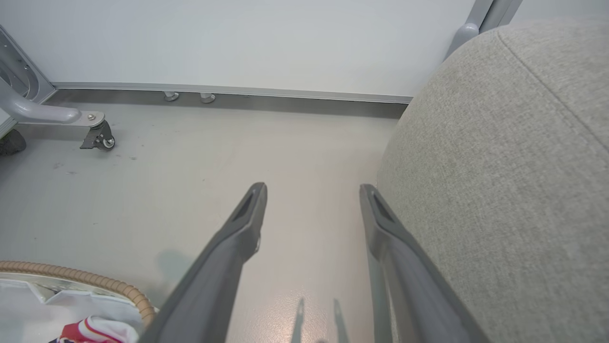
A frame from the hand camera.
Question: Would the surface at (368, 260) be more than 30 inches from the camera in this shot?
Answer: No.

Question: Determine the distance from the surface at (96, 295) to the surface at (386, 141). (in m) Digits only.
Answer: 0.559

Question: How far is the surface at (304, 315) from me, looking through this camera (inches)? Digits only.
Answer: 13.3

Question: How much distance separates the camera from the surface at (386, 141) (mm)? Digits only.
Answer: 544

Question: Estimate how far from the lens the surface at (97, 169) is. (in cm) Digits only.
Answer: 49.4

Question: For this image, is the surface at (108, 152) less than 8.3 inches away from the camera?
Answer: No.

